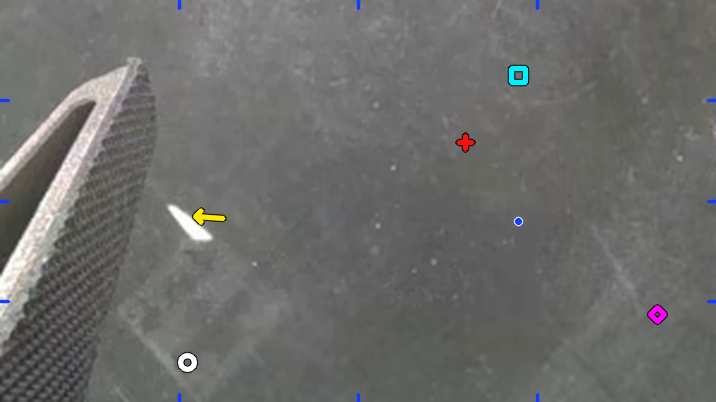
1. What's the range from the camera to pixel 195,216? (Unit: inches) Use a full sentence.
From the viewpoint of this photo, pixel 195,216 is 12.0 inches away.
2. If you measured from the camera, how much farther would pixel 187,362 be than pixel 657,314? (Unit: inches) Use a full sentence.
The distance from the camera to pixel 187,362 exceeds that to pixel 657,314 by 1.6 inches.
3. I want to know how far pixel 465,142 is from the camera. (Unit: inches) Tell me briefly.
From the lens, pixel 465,142 is about 11.1 inches away.
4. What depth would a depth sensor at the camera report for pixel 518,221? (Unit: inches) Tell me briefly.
The camera sees pixel 518,221 at a depth of 10.7 inches.
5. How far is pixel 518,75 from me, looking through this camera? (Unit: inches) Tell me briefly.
The scene depth at pixel 518,75 is 11.1 inches.
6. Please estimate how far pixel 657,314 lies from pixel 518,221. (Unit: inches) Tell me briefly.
The distance of pixel 657,314 from pixel 518,221 is about 2.1 inches.
